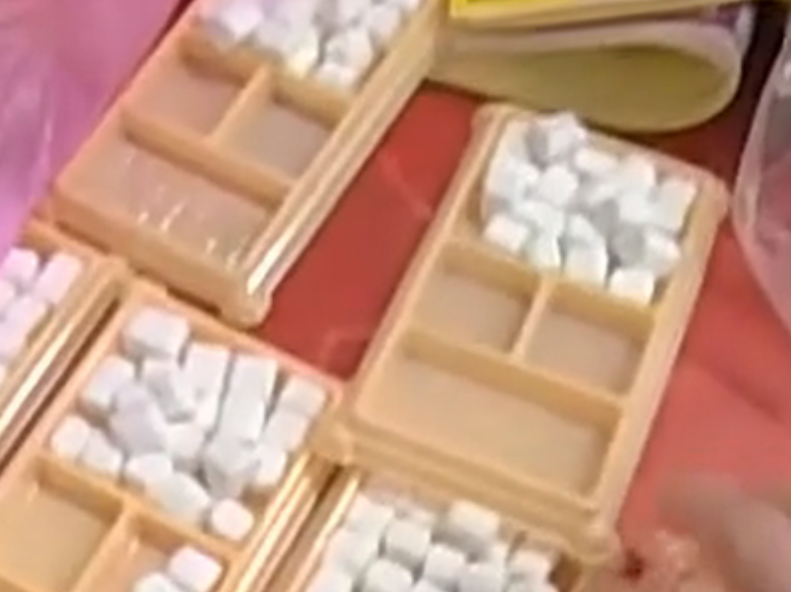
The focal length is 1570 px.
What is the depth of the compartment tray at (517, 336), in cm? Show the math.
Opposite edges: (607, 136), (460, 497)
Actual span ~ 10.9 cm
Span in pixels = sqrt((607 - 460)**2 + (497 - 136)**2) = 390 px
Depth = focal length * actual span / span in pixels = 1570 * 10.9 / 390 = 43.9 cm
